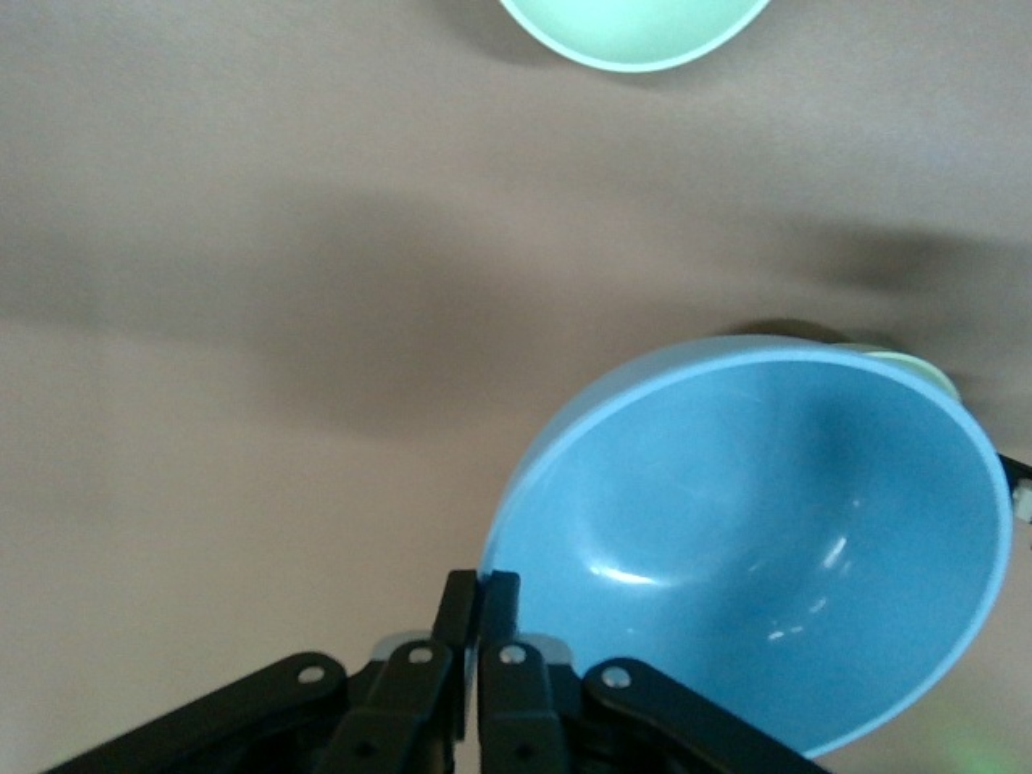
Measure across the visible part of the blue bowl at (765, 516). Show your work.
True size ≈ 12.0 cm
Edges: (532, 444), (989, 609)
Size in the image = sqrt((989 - 532)^2 + (609 - 444)^2) = 486 px
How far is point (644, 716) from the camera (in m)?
0.099
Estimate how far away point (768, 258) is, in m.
0.344
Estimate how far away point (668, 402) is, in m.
0.182
